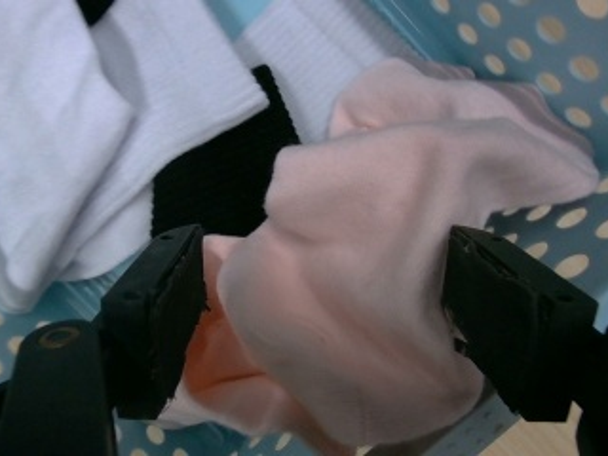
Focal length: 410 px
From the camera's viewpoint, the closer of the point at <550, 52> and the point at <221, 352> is the point at <221, 352>.
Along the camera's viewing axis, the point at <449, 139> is 93 mm out.
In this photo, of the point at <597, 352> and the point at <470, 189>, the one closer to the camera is the point at <597, 352>.
